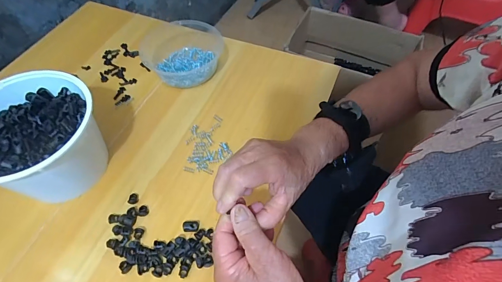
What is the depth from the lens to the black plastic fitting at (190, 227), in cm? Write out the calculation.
Edges: (182, 226), (199, 226)
Actual size across the view ≈ 2.3 cm
Apparent size = 199 - 182 = 17 px
Focal length ≈ 300 px
Depth = focal length · actual size / apparent size = 300 · 2.3 / 17 = 40.6 cm
